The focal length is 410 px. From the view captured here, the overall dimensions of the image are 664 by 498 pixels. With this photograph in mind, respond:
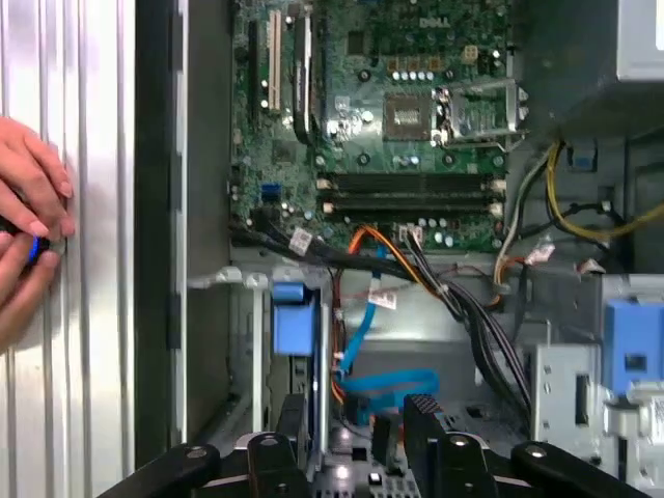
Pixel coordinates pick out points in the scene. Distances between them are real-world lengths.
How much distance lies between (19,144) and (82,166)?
0.173 feet

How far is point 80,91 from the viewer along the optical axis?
405 mm

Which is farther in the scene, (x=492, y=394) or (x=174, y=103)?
(x=492, y=394)

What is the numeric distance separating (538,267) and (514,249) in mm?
79

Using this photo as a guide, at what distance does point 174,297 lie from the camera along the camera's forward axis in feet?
0.739

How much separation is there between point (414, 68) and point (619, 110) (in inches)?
6.40

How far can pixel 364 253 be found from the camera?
35.9 cm

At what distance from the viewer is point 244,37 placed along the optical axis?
373mm

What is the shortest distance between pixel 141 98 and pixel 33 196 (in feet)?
0.718

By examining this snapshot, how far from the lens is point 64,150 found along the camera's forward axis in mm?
407

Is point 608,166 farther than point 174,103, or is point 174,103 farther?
point 608,166

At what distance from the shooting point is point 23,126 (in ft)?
1.313

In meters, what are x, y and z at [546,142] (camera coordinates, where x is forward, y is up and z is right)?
(0.349, 0.095, 0.185)

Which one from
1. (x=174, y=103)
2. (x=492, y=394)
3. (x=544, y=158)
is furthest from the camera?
(x=492, y=394)

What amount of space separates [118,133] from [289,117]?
17.6 cm

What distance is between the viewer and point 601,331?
0.219 metres

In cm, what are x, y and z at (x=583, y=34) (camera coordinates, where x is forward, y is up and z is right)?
(25.1, 13.5, 15.7)

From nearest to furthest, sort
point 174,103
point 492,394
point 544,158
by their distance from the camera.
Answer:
point 174,103 → point 544,158 → point 492,394

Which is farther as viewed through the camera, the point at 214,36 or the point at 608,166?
the point at 608,166

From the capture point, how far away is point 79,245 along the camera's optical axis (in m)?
0.406

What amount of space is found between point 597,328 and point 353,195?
8.24 inches

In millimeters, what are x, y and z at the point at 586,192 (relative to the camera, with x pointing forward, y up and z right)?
(366, 55, 231)

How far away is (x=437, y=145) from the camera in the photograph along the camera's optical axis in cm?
36.4
